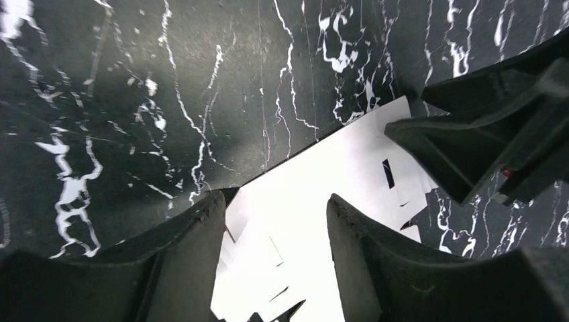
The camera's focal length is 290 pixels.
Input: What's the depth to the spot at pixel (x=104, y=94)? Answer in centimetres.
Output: 16.3 cm
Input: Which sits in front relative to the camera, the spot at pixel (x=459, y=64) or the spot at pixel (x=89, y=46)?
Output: The spot at pixel (x=89, y=46)
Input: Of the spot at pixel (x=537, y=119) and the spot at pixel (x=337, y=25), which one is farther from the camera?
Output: The spot at pixel (x=337, y=25)
